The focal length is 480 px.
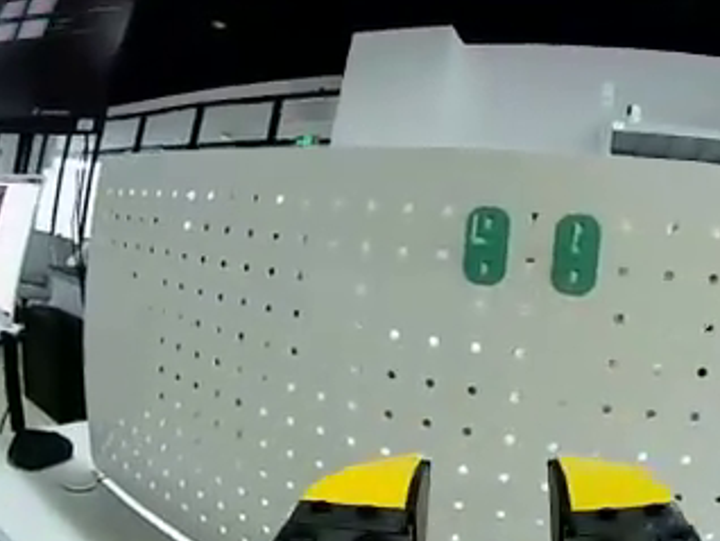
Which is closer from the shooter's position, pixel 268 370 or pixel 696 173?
pixel 696 173

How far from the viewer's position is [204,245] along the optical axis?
1.246 feet

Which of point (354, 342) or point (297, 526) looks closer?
point (297, 526)

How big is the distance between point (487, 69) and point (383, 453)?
2.932 metres

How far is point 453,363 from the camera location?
10.76 inches

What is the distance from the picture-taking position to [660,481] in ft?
0.694

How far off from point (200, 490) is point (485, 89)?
2.855 meters

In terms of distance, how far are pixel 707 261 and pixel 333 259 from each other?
0.227 metres

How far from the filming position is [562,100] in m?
2.529

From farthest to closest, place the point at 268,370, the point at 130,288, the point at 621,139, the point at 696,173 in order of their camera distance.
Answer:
1. the point at 621,139
2. the point at 130,288
3. the point at 268,370
4. the point at 696,173

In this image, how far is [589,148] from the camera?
7.993 feet

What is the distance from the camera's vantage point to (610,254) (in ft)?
0.759

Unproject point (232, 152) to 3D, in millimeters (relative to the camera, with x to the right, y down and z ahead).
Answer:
(-106, -91, 370)

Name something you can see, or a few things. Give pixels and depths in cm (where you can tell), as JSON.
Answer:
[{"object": "dark screen", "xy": [39, 23]}, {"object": "pegboard", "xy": [410, 381], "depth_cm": 28.6}]

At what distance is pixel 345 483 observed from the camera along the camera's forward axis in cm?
9.6

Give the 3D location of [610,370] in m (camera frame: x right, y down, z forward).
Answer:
(0.132, 0.056, 0.229)

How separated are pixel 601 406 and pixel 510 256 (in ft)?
0.325

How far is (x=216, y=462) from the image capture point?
0.372 m
